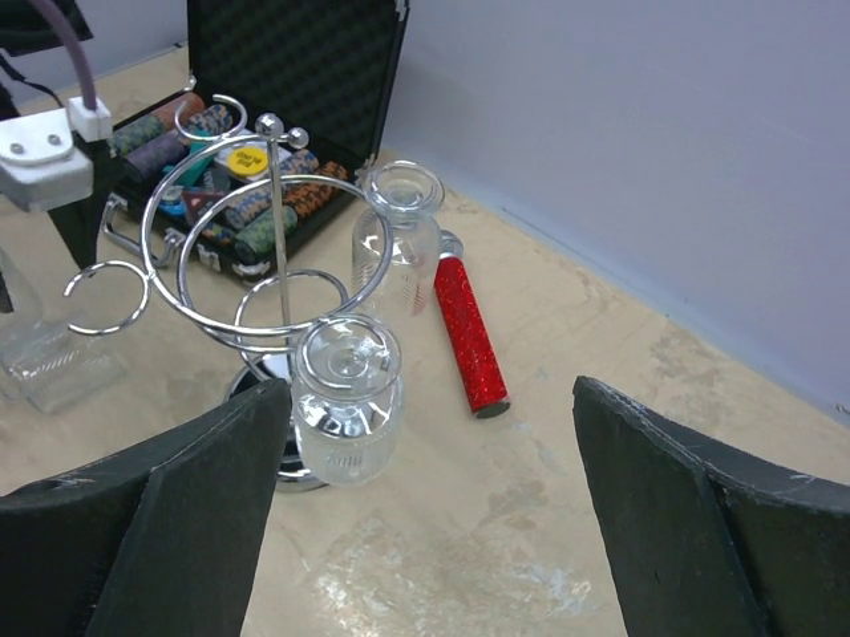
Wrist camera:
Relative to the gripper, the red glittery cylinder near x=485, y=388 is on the right.
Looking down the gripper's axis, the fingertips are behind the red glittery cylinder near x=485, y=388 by 8 inches.
